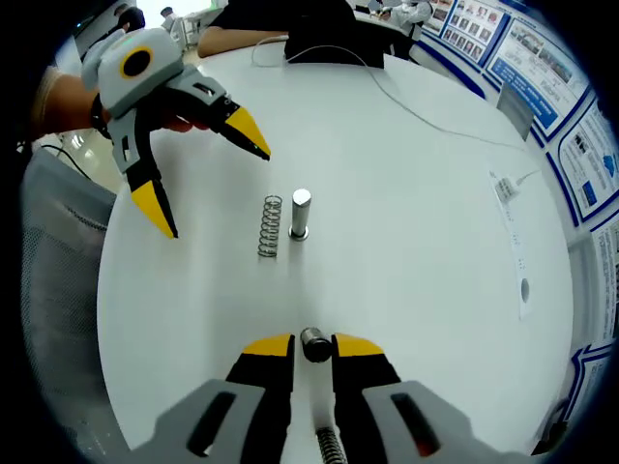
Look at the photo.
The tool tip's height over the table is 2.5 centimetres.
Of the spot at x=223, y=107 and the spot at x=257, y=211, the spot at x=223, y=107 is higher.
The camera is 16.3 centimetres above the table.
